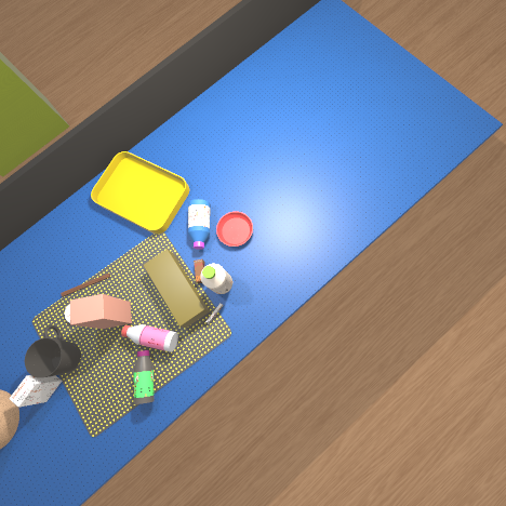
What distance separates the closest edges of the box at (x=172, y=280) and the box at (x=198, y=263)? 1.3 cm
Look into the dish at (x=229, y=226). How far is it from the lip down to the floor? 1.9 cm
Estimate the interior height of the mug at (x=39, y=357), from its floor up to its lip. 8.8 cm
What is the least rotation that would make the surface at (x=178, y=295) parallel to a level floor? 0 deg
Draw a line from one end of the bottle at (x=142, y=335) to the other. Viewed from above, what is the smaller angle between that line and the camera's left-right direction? 13 deg
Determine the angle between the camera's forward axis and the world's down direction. 18 deg
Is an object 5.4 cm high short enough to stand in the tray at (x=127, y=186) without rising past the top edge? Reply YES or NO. NO
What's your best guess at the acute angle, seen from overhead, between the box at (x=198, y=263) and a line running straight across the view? 82 deg
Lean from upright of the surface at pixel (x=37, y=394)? 0 deg
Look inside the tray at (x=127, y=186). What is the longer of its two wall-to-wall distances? 24.9 cm
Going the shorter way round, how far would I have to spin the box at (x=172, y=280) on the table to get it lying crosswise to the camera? 56 deg
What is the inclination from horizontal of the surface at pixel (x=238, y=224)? 1 deg
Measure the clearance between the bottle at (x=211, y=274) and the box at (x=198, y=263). 0.9 cm
